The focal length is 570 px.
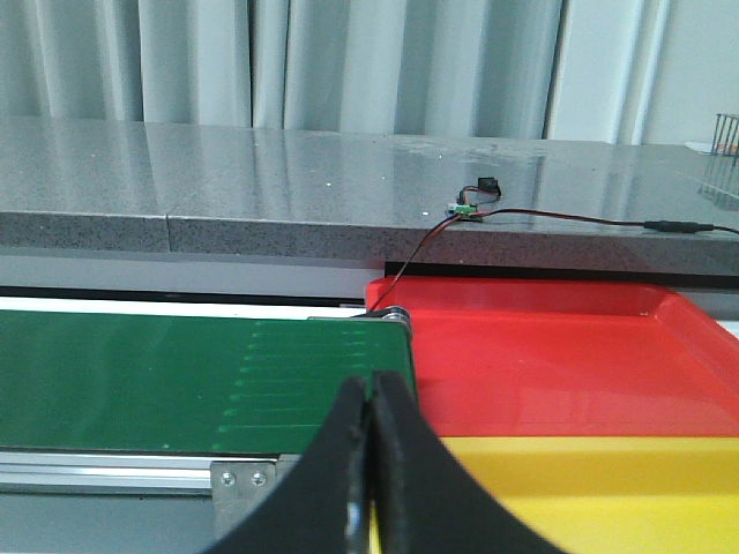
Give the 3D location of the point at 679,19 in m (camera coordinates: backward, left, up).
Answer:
(-1.053, -0.576, 0.449)

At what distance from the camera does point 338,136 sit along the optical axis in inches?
42.85

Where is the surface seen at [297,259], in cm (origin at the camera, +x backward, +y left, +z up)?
(-59.4, 7.2, 0.5)

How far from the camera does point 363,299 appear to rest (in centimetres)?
61.4

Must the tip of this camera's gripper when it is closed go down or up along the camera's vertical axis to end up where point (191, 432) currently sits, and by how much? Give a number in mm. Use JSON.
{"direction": "down", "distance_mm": 58}

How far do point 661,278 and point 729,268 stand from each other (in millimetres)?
62

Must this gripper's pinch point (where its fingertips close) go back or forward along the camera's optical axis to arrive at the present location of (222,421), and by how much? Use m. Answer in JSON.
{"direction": "forward", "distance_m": 0.198}

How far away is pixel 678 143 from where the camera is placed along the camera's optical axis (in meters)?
1.131

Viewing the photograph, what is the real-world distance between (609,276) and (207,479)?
18.24 inches

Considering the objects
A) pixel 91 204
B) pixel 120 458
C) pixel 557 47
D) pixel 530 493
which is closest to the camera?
pixel 120 458

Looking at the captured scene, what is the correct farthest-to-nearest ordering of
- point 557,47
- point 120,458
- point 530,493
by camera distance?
point 557,47
point 530,493
point 120,458

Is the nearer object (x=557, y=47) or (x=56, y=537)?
(x=56, y=537)

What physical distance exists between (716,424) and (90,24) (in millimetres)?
1217

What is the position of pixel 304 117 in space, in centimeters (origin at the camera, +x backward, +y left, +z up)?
(-116.3, 12.6, 29.9)

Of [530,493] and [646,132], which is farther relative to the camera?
[646,132]

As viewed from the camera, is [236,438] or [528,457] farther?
[528,457]

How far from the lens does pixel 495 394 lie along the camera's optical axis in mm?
465

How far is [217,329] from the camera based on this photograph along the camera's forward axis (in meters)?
0.410

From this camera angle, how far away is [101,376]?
34.9 centimetres

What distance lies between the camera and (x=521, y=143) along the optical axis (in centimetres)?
107.9

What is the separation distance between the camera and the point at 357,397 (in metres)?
0.100

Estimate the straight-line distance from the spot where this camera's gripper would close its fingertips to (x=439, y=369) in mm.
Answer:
390

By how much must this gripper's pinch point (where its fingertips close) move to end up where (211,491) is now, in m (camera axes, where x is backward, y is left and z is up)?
(-0.181, 0.083, -0.086)

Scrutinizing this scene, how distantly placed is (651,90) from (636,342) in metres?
0.733

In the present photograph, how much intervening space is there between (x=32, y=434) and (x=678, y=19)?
119.0 centimetres

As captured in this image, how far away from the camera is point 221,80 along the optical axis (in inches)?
44.19
